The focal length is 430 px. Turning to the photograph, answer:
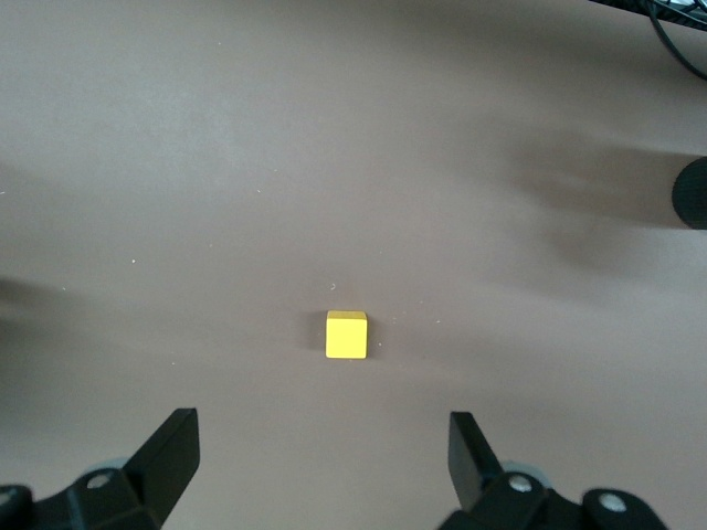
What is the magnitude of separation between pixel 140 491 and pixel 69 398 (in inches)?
23.54

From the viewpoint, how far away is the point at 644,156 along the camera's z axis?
1.809 ft

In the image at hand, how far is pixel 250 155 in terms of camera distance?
0.55 metres

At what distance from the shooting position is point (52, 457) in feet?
1.96

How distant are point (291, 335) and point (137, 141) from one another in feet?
1.06

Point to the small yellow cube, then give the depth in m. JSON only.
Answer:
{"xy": [346, 335], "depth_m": 0.525}

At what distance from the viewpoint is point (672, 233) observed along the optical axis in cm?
56.2

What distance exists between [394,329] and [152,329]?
32.8 cm

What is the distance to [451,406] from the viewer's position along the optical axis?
1.931ft

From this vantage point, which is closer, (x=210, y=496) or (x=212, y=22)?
(x=212, y=22)

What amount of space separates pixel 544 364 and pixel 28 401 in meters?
0.71

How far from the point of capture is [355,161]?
1.814ft

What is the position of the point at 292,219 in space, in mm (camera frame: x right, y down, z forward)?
(-84, -62, 561)

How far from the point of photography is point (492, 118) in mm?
547

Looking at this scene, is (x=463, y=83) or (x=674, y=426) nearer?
(x=463, y=83)

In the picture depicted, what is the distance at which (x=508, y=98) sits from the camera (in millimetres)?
544

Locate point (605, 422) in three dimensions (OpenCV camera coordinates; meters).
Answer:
(0.348, 0.217, 0.591)
